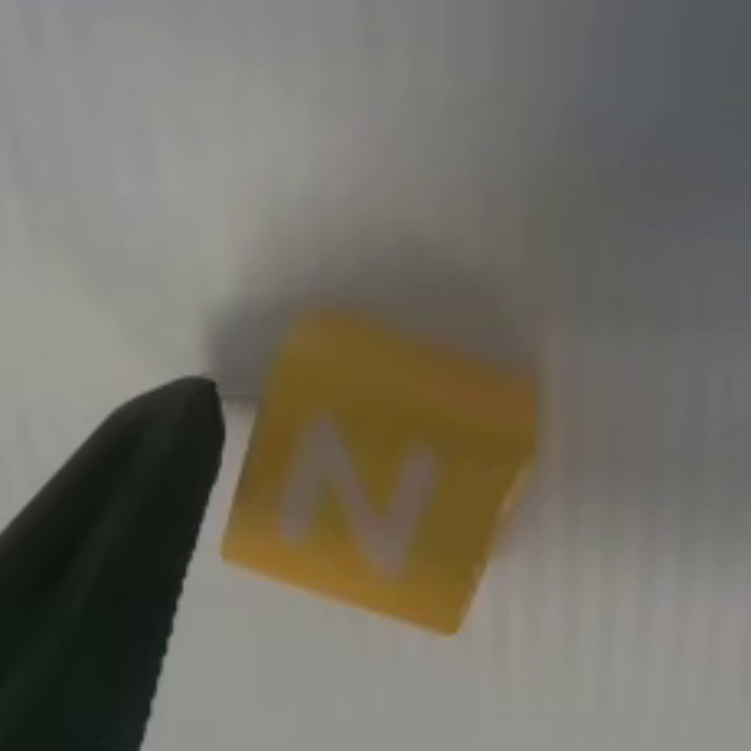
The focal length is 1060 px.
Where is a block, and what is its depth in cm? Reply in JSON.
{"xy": [393, 432], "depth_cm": 11.3}
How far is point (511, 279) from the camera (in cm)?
12.0
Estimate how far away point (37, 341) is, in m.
0.128
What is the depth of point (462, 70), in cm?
11.0
